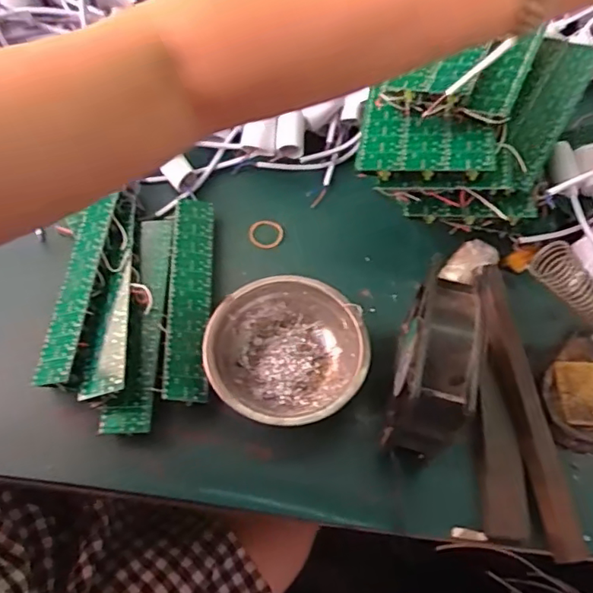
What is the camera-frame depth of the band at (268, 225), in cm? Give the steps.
Opposite edges: (247, 235), (284, 235)
True size across the line of sight ~ 3.6 cm
Apparent size = 284 - 247 = 37 px
Focal length ~ 540 px
Distance from the camera = focal length * true size / apparent size = 540 * 3.6 / 37 = 52.5 cm
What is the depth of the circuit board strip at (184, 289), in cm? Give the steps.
Opposite edges: (193, 199), (184, 403)
True size across the line of sight ~ 18.1 cm
Apparent size = sqrt((193 - 184)**2 + (403 - 199)**2) = 204 px
Distance from the camera = focal length * true size / apparent size = 540 * 18.1 / 204 = 47.9 cm
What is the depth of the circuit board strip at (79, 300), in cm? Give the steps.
Opposite edges: (101, 199), (49, 385)
True size across the line of sight ~ 16.4 cm
Apparent size = sqrt((101 - 49)**2 + (385 - 199)**2) = 193 px
Distance from the camera = focal length * true size / apparent size = 540 * 16.4 / 193 = 45.9 cm
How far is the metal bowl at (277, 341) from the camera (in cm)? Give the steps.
Opposite edges: (202, 352), (371, 352)
True size across the line of sight ~ 14.1 cm
Apparent size = 371 - 202 = 169 px
Distance from the camera = focal length * true size / apparent size = 540 * 14.1 / 169 = 45.1 cm
